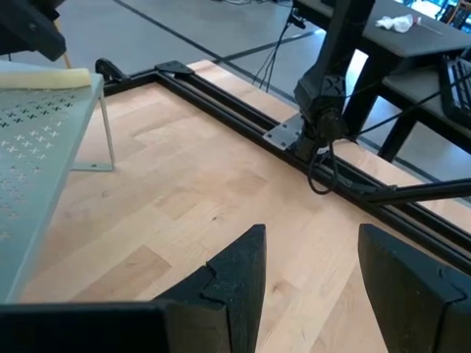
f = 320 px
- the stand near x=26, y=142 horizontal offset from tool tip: Left by 9 inches.
